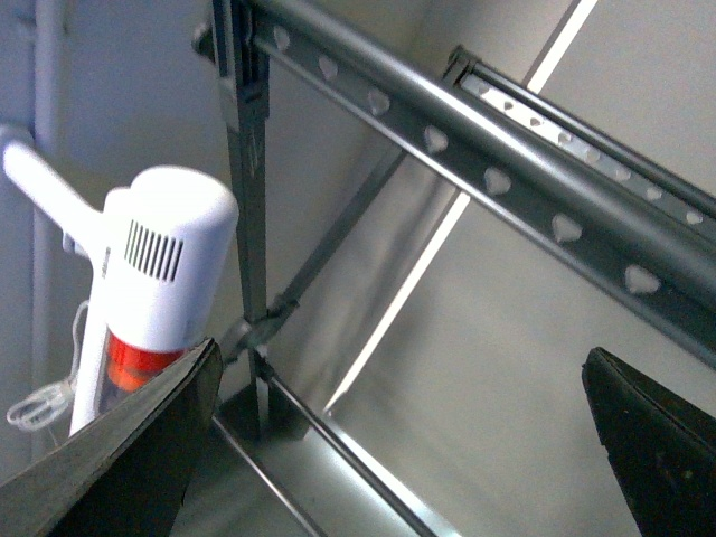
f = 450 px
**Question:** If this photo were mirrored horizontally, which would appear on the left, the top rail at <492, 180> or the vacuum cleaner at <147, 281>?
**Answer:** The top rail

**Question:** Spin the picture a full turn in its own plane. Which side of the vacuum cleaner at <147, 281> is the top rail at <492, 180> on then, left or right?
**Answer:** Right

**Question:** If you rotated this photo by 180 degrees, would the top rail at <492, 180> be the higher of the two, compared with the vacuum cleaner at <147, 281>?
**Answer:** No

